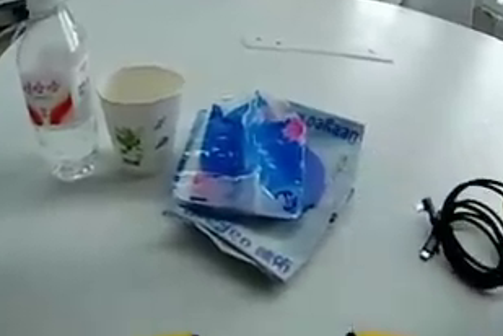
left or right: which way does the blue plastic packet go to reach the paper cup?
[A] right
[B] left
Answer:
[B]
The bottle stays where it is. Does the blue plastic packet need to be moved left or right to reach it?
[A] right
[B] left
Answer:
[B]
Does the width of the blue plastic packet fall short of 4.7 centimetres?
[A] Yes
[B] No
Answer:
[B]
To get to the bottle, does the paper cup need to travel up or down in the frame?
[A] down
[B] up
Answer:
[B]
